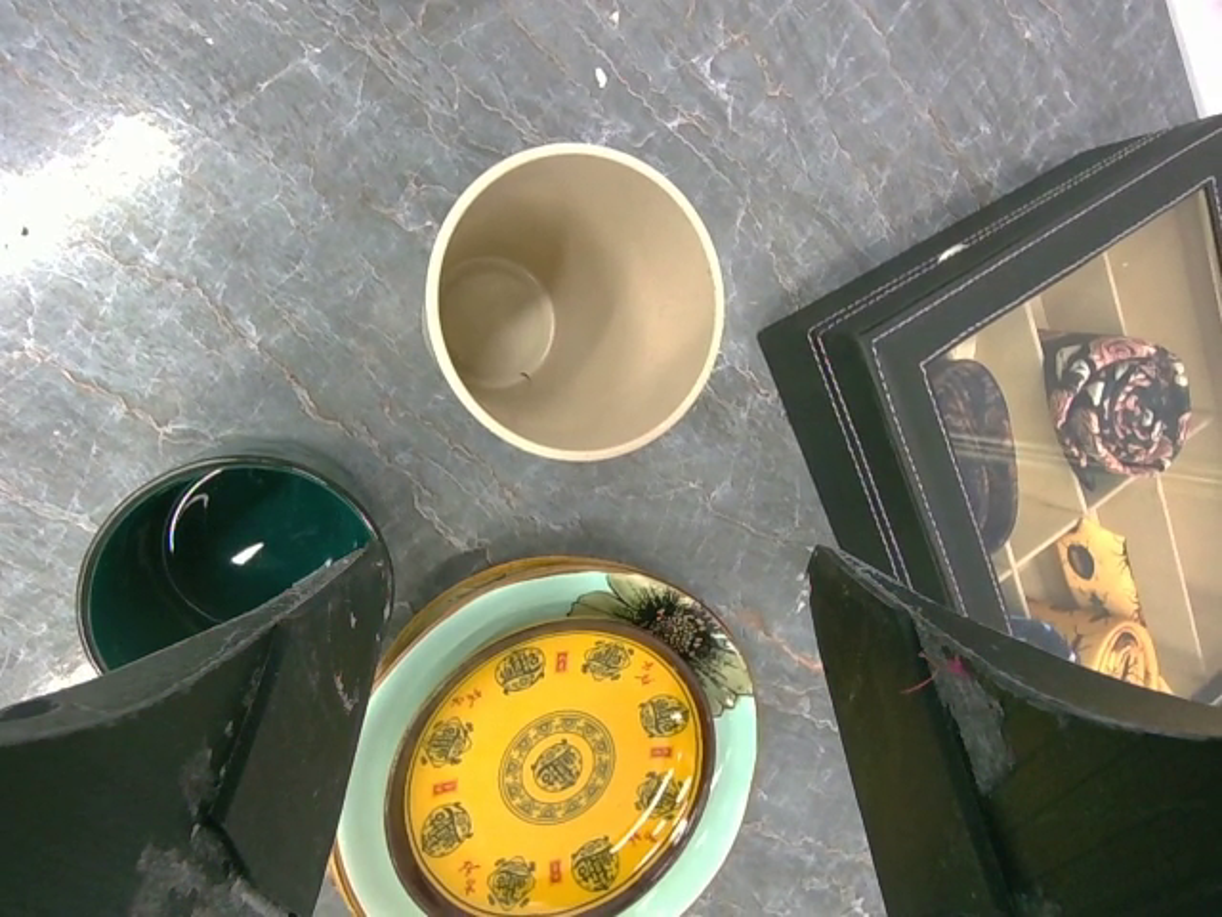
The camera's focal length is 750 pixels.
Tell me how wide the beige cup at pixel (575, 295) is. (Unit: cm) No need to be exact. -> About 9 centimetres
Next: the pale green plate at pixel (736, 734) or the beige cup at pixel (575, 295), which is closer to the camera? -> The beige cup
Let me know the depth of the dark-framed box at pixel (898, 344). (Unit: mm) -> About 310 millimetres
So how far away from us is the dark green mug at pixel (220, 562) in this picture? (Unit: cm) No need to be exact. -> About 29 centimetres
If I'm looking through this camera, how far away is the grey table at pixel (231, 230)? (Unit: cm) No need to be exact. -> About 29 centimetres
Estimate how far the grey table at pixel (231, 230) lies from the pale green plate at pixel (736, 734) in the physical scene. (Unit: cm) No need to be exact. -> About 31 centimetres
